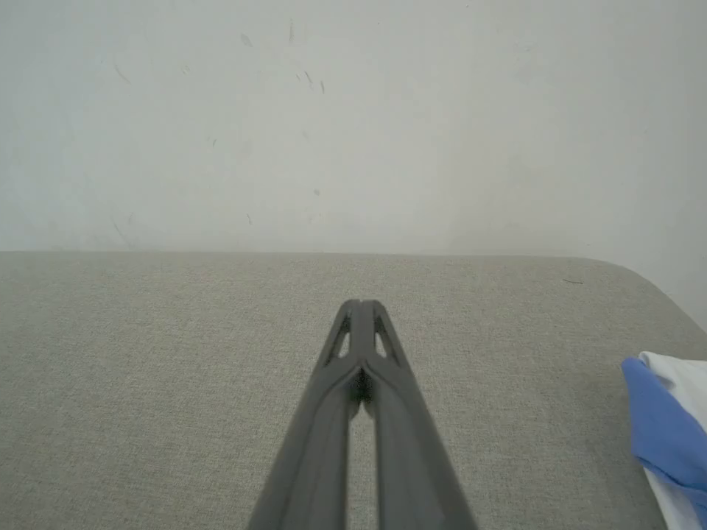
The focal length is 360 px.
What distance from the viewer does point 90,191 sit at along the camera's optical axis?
25.52 inches

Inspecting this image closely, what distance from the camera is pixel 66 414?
0.261m

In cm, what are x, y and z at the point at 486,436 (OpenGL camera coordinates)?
(8.7, -11.2, -23.3)

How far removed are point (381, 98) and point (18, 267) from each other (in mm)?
530

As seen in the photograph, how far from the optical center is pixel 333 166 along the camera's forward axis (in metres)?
0.554

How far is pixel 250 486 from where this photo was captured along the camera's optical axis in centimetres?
21.5

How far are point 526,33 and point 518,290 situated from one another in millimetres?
311

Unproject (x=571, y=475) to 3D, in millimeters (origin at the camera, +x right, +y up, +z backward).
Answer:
(131, -127, -210)

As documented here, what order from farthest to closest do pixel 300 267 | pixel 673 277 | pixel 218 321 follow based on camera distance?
1. pixel 673 277
2. pixel 300 267
3. pixel 218 321

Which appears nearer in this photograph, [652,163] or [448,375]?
[448,375]

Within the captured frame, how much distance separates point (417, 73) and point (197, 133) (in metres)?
0.339

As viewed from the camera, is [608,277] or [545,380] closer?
[545,380]

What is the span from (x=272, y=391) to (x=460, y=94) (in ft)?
1.409

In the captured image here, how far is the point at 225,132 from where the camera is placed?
0.547 meters

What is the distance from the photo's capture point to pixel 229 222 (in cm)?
64.1

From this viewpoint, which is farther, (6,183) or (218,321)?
(6,183)

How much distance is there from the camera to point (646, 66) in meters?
0.419

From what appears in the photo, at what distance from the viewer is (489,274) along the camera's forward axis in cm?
41.2

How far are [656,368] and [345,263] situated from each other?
0.304 meters

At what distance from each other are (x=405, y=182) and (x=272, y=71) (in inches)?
9.53

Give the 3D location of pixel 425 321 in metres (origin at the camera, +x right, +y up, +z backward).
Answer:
(0.066, -0.052, -0.334)

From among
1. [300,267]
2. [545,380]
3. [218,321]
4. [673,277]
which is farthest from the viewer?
[673,277]

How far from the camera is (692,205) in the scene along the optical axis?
50.6 centimetres
